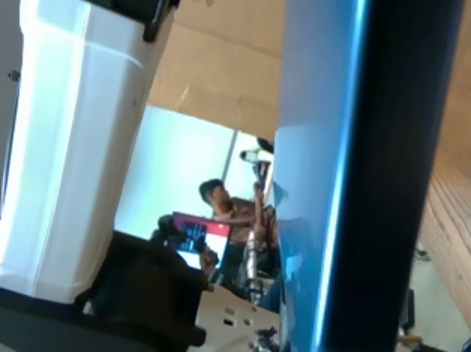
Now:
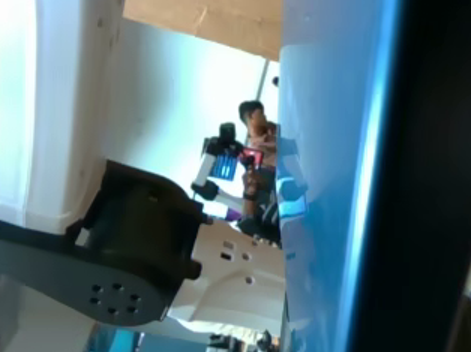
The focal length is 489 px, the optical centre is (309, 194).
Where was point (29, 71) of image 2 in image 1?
[59, 142]
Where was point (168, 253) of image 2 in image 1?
[173, 321]
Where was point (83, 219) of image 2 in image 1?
[90, 288]
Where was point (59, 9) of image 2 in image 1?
[96, 87]
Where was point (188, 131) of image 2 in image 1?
[156, 207]
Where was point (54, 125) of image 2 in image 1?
[76, 192]
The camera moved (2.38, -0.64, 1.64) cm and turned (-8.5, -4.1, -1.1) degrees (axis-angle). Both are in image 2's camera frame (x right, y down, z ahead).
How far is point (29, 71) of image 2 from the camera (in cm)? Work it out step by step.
Match in image 1: (59, 142)
Lens distortion: small
Without the rotation = (59, 142) rotated by (8.5, 4.1, 1.1) degrees = (97, 65)
Parallax in x = 97 - 29 = 68 px
Pixels from centre = 97 - 309 = -212 px
Depth = (focal length * move right - pixels from centre * move ahead) / parallax = (489 * 2.38 - (-212) * 1.64) / 68 = (1163.82 - (-347.68)) / 68 = 1511.5 / 68 = 22.2 cm
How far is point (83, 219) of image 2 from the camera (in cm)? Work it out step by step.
Match in image 1: (90, 288)
Lens distortion: small
Without the rotation = (90, 288) rotated by (8.5, 4.1, 1.1) degrees = (133, 209)
Parallax in x = 133 - 83 = 50 px
Pixels from centre = 133 - 309 = -176 px
Depth = (focal length * move right - pixels from centre * move ahead) / parallax = (489 * 2.38 - (-176) * 1.64) / 50 = (1163.82 - (-288.64)) / 50 = 1452.46 / 50 = 29.0 cm
